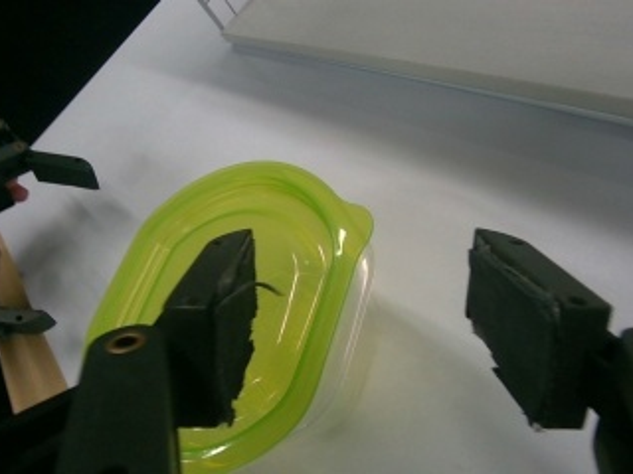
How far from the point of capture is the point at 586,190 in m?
0.157

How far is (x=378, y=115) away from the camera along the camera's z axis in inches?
8.97

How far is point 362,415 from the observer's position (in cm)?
16.0

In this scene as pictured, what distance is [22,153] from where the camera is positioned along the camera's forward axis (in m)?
0.267

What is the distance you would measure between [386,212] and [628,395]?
0.142 meters

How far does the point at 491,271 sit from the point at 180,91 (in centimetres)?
32.5

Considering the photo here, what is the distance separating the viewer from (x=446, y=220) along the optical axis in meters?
0.180

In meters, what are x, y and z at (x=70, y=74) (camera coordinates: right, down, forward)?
(-0.598, -0.397, 1.049)

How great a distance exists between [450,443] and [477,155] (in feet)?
0.385

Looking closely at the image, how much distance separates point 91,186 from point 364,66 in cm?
19.2

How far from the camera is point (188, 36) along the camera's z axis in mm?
394

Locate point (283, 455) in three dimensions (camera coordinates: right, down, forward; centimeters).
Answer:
(-1.3, 8.6, 16.9)

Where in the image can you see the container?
(301, 228)

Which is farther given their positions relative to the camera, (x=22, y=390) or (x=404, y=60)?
(x=22, y=390)

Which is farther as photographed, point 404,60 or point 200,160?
point 200,160

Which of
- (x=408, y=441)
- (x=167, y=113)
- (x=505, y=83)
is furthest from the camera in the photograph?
(x=167, y=113)

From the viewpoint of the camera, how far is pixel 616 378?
6.4cm

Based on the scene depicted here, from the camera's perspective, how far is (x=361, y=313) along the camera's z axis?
0.179m
